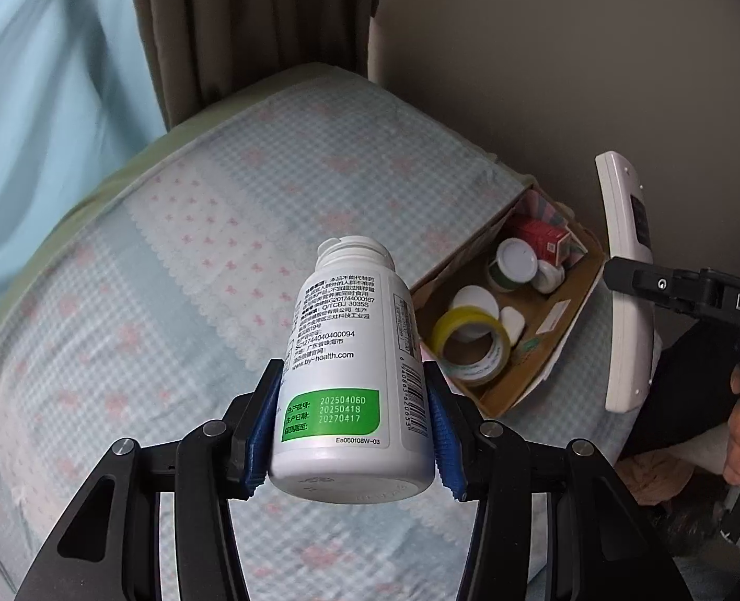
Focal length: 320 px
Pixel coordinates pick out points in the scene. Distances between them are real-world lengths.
Kindly provide the distance between point <465, 454> and point <533, 153>. 80.0 centimeters
What depth does the camera see point <533, 153> at? 65.6 centimeters
State how much farther from the camera point <210, 67> is than point <464, 333>. 8.4 centimeters
is point <576, 93> nearer to camera compared to point <465, 454>
Write 1 for yes and 0 for no. 0
how far is it point <576, 93> to point <250, 418> 76.0 centimeters
If you measured straight from point <367, 351> to point <464, 333> with a ruler, what would you get? 33.9 centimeters
